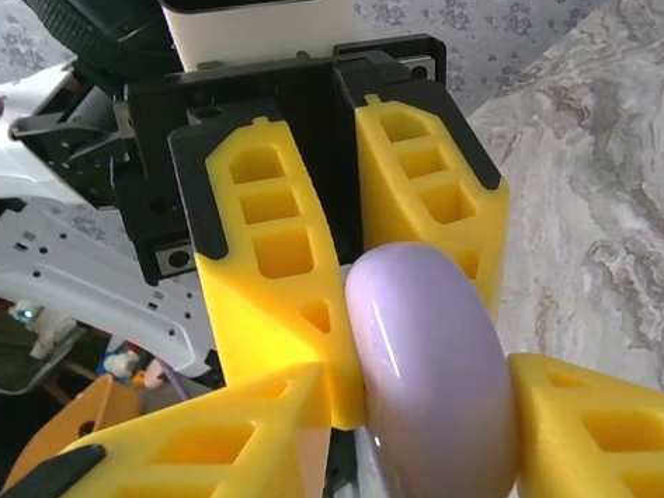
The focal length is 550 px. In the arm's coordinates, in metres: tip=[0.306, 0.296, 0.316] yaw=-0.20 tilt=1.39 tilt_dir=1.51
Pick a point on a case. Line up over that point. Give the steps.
Case: pixel (431, 364)
Going straight down, the gripper lands at: (416, 381)
Offset right in the picture ≈ 0.012 m
Offset up in the picture ≈ -0.007 m (measured parallel to the ground, though from here the point appears above the landing spot)
Picture right, in the arm's axes = (cos(yaw), sin(yaw)) = (cos(-0.20), sin(-0.20)) = (0.980, -0.199)
Picture up, in the arm's axes = (-sin(yaw), cos(yaw)) = (0.199, 0.980)
Move = offset right × picture right + offset up × picture up = 0.012 × (0.980, -0.199) + (-0.007) × (0.199, 0.980) = (0.010, -0.009) m
Goal = tip + move = (0.306, 0.296) + (0.010, -0.009) = (0.316, 0.287) m
Length of the move = √(0.010² + (-0.009)²) = 0.013 m
Lined up before the move (within 0.02 m)? 0.013 < 0.02, so yes
